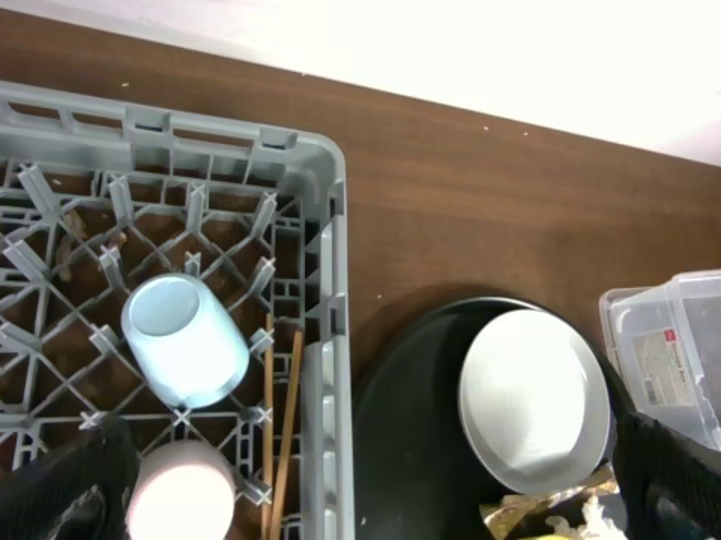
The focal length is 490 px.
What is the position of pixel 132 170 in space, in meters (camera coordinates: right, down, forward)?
(-0.194, -0.085, 0.422)

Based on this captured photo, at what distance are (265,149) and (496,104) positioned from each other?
0.34 metres

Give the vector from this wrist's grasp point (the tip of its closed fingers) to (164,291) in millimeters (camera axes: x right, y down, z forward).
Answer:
(-128, -20, 222)

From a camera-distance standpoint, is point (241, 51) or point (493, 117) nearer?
point (241, 51)

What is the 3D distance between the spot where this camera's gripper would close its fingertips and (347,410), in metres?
0.26

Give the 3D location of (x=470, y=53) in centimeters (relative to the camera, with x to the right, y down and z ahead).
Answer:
(11.9, -23.4, 52.1)

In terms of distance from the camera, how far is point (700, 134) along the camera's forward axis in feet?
2.23

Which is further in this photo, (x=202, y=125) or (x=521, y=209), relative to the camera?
(x=521, y=209)

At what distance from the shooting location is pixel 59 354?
37.7cm

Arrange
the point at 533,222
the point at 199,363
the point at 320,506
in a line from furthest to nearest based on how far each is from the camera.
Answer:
the point at 533,222, the point at 320,506, the point at 199,363

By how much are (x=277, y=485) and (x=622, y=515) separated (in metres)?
0.38

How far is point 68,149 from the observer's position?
39.3 centimetres

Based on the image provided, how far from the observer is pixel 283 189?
1.511 feet

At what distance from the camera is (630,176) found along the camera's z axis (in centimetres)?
68.7

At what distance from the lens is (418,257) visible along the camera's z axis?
523mm

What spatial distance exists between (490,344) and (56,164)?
0.43 m

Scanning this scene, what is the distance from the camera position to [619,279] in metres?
0.62

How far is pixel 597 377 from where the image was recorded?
527 millimetres

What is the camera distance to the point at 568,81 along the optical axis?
1.862 ft

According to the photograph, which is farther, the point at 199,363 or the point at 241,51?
the point at 241,51

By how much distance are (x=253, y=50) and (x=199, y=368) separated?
351mm

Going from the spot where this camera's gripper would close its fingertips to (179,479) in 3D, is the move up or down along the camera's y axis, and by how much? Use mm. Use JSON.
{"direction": "down", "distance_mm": 90}

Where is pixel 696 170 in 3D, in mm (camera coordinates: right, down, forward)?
(531, -158, 747)

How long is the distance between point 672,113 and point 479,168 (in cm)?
28.5

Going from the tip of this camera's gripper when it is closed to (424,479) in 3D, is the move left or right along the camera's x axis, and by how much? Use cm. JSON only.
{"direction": "right", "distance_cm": 5.7}

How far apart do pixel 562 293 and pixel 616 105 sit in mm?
259

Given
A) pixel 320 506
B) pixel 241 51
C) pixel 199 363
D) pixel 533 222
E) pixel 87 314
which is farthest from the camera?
pixel 533 222
